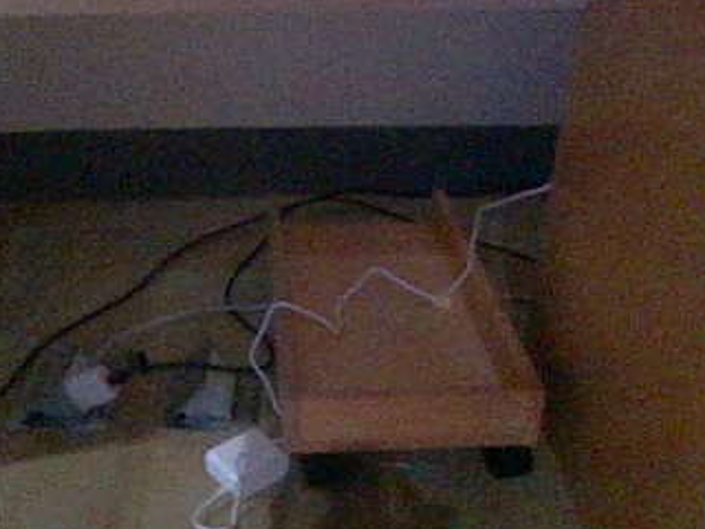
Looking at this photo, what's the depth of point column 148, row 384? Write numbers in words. ninety-eight centimetres
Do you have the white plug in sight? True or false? true
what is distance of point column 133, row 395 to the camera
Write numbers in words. ninety-six centimetres
